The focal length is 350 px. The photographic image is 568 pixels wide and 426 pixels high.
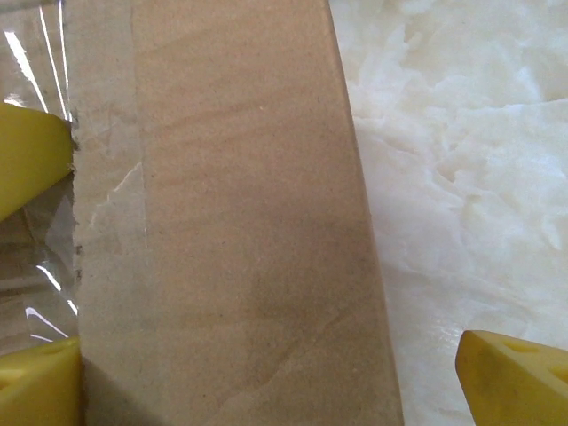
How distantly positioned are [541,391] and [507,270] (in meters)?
0.164

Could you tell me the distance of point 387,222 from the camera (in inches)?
8.84

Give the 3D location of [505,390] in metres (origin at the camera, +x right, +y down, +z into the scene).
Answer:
(0.049, 0.038, 0.076)

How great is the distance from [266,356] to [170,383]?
23mm

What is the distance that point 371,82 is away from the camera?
0.785ft

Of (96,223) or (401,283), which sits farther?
(401,283)

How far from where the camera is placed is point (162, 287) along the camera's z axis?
2.92 inches

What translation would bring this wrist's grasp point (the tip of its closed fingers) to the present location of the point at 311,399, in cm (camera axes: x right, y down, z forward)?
(0.5, 0.2, -2.3)

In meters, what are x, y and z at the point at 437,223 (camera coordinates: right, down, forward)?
(0.096, 0.004, 0.218)

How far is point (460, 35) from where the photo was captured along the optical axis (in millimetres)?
231

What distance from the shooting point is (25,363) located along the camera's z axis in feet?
0.237

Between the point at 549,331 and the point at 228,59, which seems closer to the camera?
the point at 228,59

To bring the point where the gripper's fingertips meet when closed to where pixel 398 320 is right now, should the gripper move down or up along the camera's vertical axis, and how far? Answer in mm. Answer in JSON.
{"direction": "down", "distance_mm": 29}

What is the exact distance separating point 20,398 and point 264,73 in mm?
79

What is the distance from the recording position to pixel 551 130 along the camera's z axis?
0.694 feet

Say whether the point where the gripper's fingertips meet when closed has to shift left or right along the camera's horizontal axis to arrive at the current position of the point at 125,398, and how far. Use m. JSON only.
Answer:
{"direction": "left", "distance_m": 0.035}

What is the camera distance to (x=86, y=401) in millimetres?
80

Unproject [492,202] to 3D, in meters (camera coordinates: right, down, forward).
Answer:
(0.128, -0.009, 0.213)

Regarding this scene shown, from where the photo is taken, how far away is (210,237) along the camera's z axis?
7.4 cm

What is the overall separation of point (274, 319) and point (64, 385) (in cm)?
4.7

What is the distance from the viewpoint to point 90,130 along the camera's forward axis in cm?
8.5

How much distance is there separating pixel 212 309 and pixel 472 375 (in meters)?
0.068

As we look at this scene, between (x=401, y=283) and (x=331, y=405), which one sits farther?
(x=401, y=283)

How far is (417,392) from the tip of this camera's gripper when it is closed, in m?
0.156

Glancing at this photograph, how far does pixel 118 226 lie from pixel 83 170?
0.018 m
